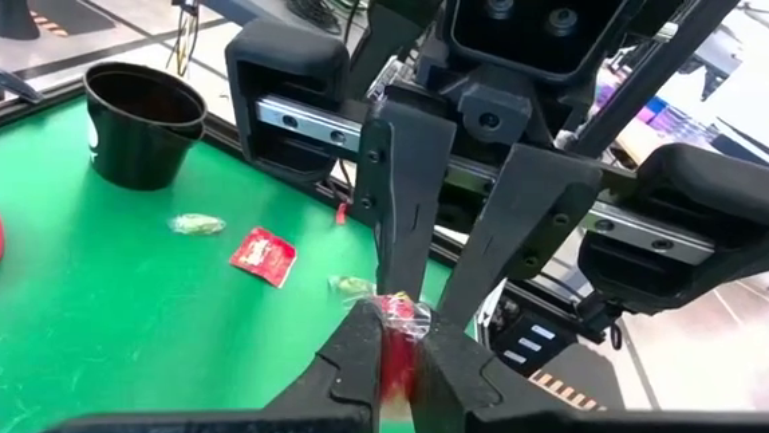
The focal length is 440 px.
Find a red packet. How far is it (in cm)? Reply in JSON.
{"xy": [264, 256], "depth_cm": 57.9}
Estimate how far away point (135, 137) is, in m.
0.513
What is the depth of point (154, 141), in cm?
52.2
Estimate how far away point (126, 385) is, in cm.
39.0
